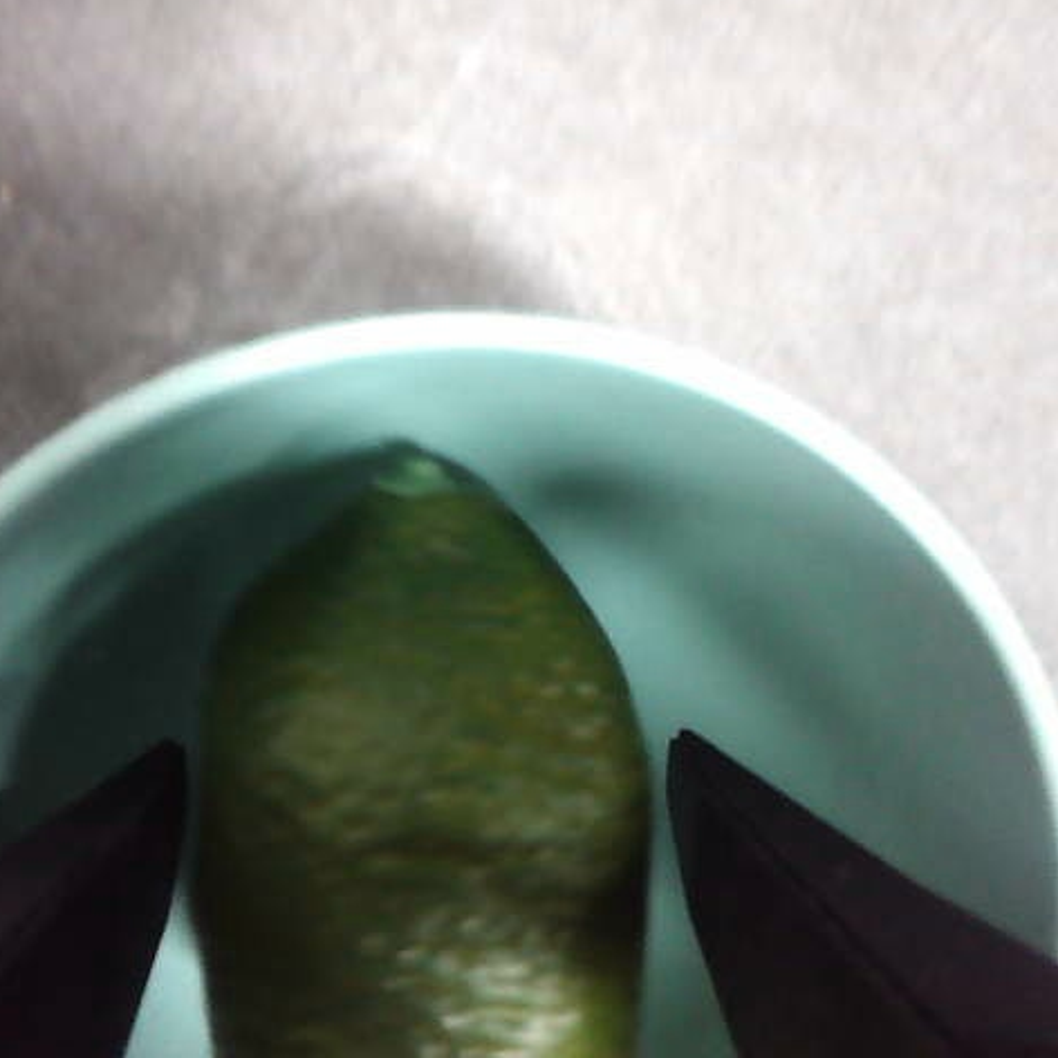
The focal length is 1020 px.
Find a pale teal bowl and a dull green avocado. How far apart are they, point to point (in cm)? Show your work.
Pale teal bowl: at (819, 613), depth ≈ 11.5 cm
Dull green avocado: at (415, 767), depth ≈ 9.5 cm
Gap across the image ≈ 4.7 cm
Depth gap = 11.5 - 9.5 = 2.0 cm
Straight-line distance = √(gap across the image² + depth gap²) = √(4.7² + 2.0²) = 5.1 cm
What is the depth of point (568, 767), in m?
0.10
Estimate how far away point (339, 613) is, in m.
0.10
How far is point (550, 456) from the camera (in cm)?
12.0
